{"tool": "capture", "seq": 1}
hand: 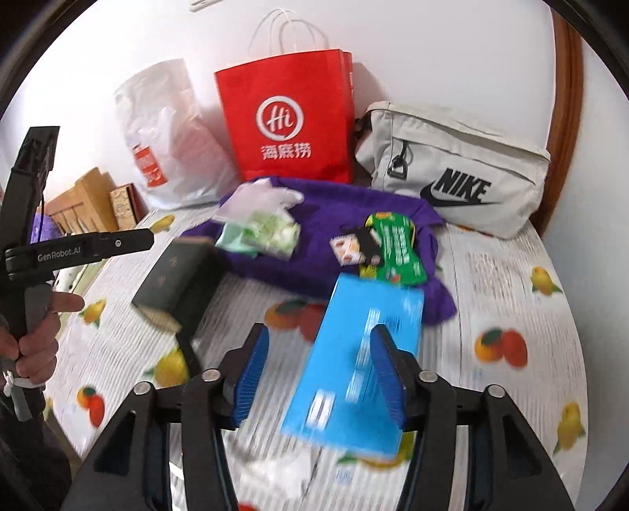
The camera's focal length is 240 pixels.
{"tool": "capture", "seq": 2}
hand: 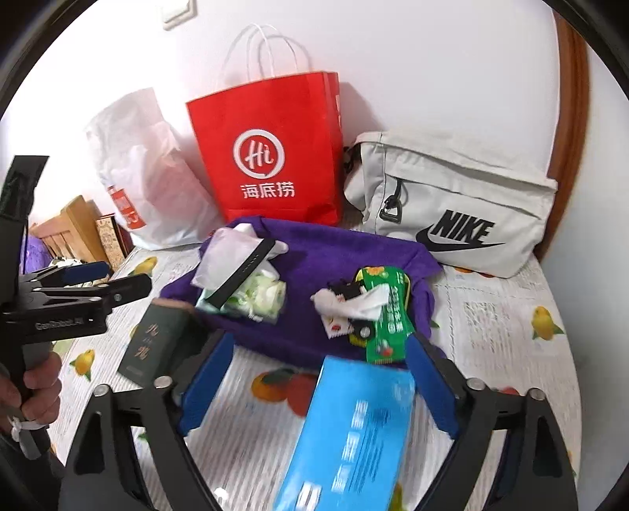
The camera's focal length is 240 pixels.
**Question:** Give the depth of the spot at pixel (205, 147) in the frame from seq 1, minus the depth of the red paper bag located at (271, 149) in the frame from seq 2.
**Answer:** 7.2cm

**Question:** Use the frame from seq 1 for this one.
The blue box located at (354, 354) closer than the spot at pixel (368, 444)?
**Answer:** no

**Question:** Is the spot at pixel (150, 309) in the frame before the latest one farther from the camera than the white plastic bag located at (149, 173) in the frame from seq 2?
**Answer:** no

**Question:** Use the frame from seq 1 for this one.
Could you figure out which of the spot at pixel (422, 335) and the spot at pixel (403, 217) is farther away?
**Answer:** the spot at pixel (403, 217)

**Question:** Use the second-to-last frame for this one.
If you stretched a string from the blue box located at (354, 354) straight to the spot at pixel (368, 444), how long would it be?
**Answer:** 7.3cm

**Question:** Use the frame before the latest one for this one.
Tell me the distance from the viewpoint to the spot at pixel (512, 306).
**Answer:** 25.1cm

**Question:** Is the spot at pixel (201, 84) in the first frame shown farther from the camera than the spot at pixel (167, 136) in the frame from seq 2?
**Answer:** yes

